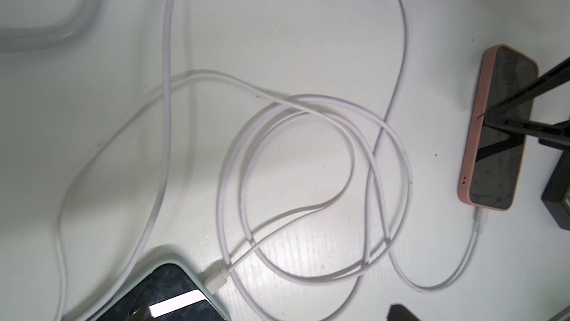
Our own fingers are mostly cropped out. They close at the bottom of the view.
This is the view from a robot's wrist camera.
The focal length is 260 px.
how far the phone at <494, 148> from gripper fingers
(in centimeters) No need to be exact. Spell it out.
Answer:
twenty-seven centimetres
